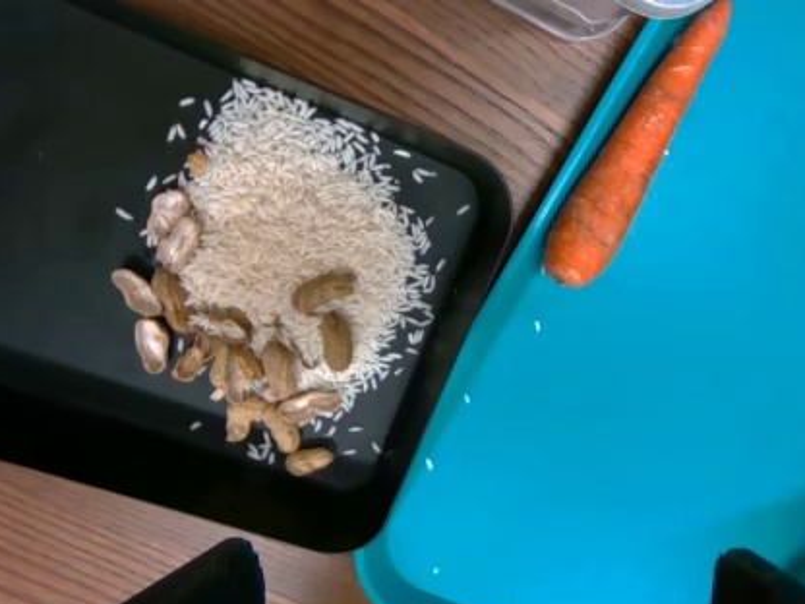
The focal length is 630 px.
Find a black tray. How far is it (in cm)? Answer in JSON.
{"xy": [26, 109], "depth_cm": 24.7}
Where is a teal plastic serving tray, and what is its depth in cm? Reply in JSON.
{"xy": [722, 403], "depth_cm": 31.6}
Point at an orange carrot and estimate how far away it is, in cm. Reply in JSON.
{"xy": [606, 200], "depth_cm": 25.6}
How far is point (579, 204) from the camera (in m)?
0.258
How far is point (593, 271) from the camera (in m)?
0.262
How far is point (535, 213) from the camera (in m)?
0.270
